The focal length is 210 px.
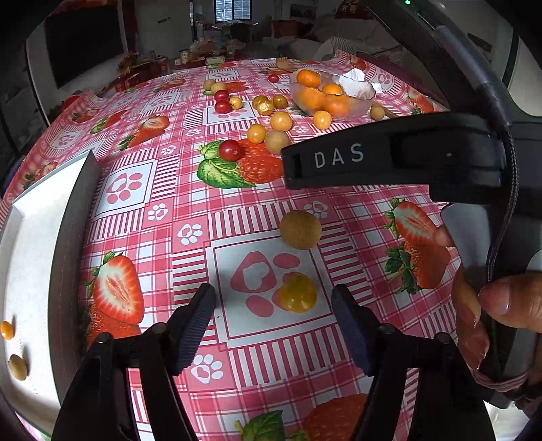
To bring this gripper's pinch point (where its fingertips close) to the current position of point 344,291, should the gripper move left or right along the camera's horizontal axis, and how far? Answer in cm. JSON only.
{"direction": "right", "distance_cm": 3.7}

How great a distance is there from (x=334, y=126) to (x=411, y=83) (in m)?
0.95

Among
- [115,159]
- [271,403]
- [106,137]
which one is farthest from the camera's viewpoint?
[106,137]

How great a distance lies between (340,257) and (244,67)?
545mm

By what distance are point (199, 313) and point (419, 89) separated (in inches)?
46.33

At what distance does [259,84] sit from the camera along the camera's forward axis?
331mm

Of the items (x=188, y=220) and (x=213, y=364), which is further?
(x=188, y=220)

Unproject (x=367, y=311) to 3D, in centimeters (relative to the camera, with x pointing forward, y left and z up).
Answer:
(8.5, -4.4, -3.7)

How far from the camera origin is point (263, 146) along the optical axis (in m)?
0.21

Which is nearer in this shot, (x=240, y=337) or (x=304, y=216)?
(x=240, y=337)

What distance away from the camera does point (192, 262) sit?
134 millimetres

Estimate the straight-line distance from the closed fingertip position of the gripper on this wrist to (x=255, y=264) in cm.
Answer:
1.8

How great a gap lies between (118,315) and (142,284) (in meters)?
0.03

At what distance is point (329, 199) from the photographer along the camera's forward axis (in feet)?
0.55

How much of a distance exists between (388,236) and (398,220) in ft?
0.08

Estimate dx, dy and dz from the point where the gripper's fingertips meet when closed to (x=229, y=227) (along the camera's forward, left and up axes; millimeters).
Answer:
(19, 31, 38)

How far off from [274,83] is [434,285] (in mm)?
413

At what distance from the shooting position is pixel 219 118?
243mm

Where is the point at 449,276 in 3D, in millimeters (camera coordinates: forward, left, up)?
(129, -151, -38)

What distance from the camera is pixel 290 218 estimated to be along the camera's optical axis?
133mm

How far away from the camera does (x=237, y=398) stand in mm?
89

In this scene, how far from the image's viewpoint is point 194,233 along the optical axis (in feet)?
0.48

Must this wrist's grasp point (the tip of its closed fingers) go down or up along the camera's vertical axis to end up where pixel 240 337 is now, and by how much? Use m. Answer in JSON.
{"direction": "down", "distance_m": 0.026}

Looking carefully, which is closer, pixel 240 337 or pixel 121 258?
pixel 240 337

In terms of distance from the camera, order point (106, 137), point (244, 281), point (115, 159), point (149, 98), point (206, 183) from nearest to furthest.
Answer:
point (244, 281) → point (206, 183) → point (115, 159) → point (106, 137) → point (149, 98)

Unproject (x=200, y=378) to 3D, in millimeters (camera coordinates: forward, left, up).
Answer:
(94, 42, -84)

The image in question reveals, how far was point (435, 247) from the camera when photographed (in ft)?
0.47
